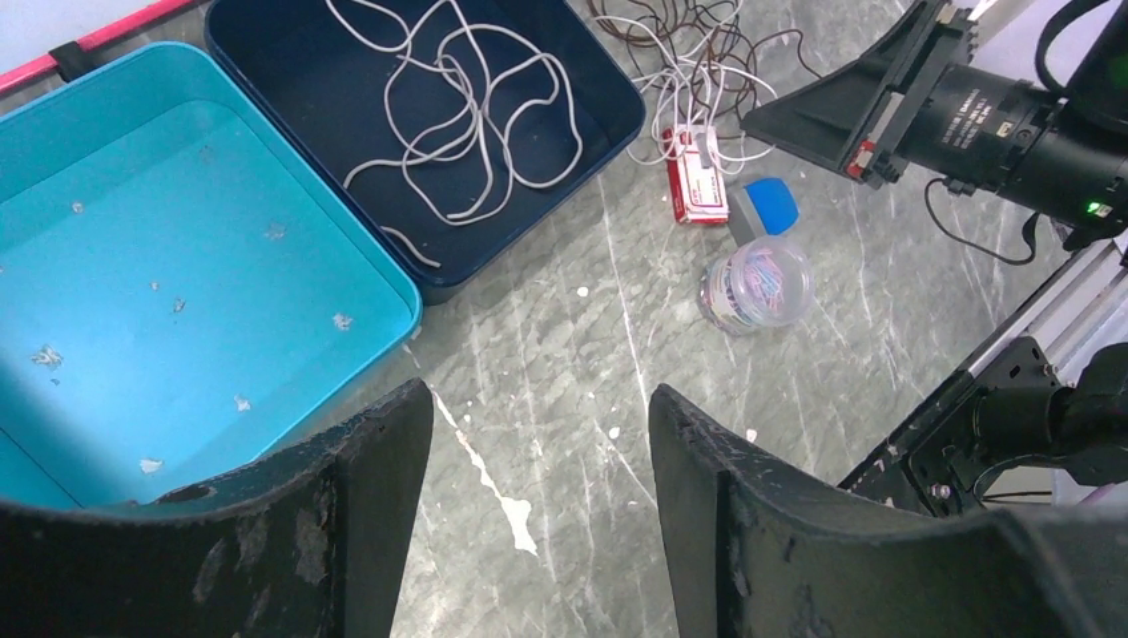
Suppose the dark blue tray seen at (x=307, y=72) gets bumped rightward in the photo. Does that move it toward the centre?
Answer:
Yes
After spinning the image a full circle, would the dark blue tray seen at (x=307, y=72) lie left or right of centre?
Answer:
Left
